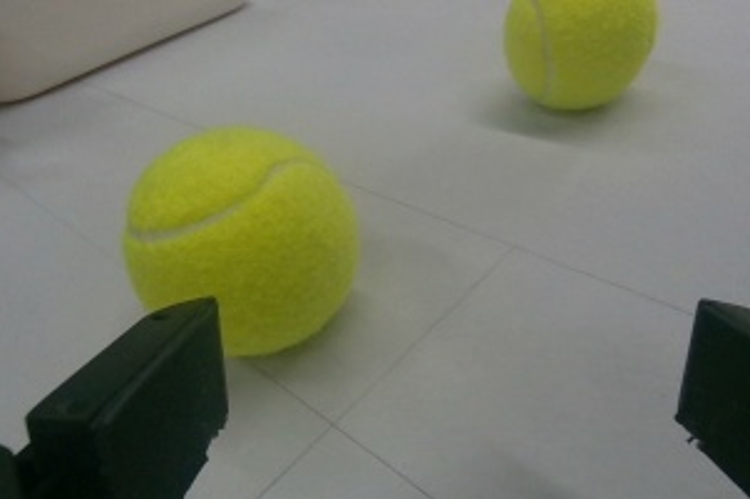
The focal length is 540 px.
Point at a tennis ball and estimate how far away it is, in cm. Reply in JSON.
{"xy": [242, 229], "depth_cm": 13.2}
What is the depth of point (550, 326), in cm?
16.7
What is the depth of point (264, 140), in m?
0.143
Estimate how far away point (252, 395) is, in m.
0.162
